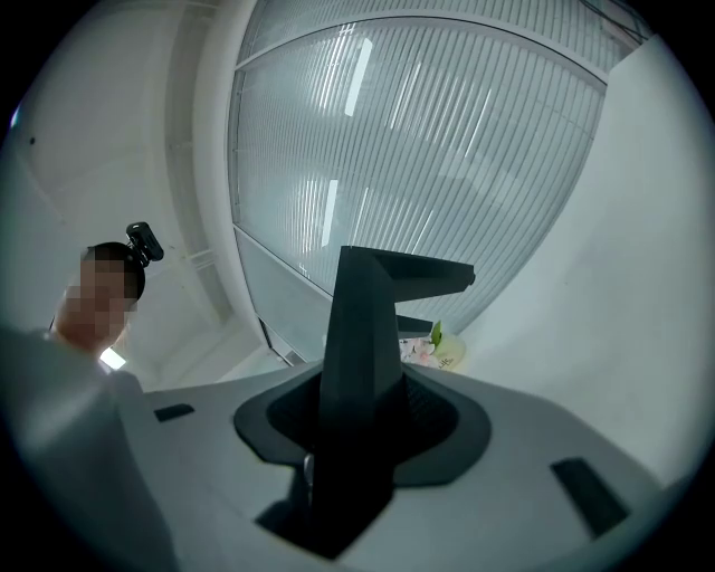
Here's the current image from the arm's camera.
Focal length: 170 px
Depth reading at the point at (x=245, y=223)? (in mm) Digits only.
988
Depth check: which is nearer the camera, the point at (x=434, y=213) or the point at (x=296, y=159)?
point at (x=434, y=213)
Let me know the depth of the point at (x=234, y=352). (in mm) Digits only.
2182
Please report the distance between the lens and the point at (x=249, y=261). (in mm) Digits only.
1168
